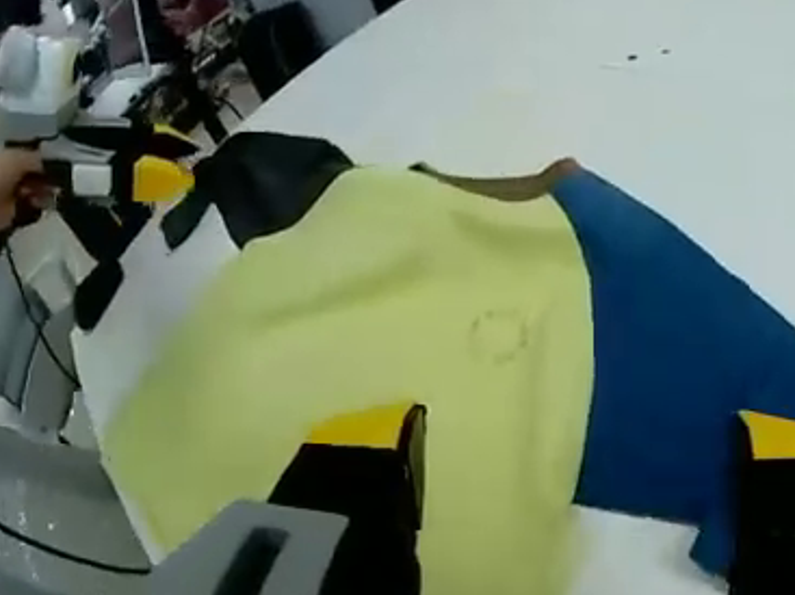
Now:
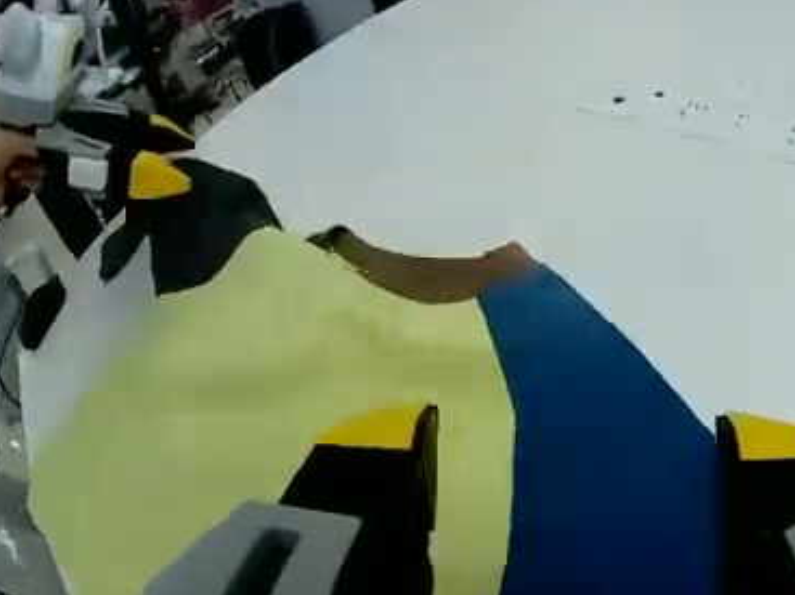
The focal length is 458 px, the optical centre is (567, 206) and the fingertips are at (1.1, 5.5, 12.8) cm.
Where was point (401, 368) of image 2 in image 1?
[490, 260]
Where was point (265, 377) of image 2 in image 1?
[356, 292]
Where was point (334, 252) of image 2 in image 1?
[424, 173]
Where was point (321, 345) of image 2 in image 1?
[414, 252]
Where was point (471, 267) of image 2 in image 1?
[536, 180]
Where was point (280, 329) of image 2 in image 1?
[372, 246]
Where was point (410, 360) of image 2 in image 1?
[498, 252]
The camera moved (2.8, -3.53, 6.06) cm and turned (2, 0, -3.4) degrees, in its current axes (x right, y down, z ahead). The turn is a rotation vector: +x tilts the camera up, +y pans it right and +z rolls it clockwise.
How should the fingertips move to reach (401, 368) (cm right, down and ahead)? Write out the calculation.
Same point in image 1: (490, 260)
Lens distortion: too large to triangulate
Estimated depth ≈ 20.2 cm
Right of the camera ≈ -8.0 cm
Down from the camera ≈ 7.9 cm
From the fingertips = (right, down, depth) − fingertips = (-8.0, 7.9, 20.2) − (1.1, 5.5, 12.8) = (-9.1, 2.4, 7.4) cm
Is that point where the fingertips would close? no
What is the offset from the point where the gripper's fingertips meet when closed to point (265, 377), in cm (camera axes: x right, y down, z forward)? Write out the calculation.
Same point in image 1: (356, 292)
Lens distortion: too large to triangulate
Estimated depth ≈ 19.8 cm
Right of the camera ≈ -16.5 cm
Down from the camera ≈ 9.4 cm
From the fingertips = (right, down, depth) − fingertips = (-16.5, 9.4, 19.8) − (1.1, 5.5, 12.8) = (-17.6, 3.9, 7.0) cm
Is that point where the fingertips would close? no
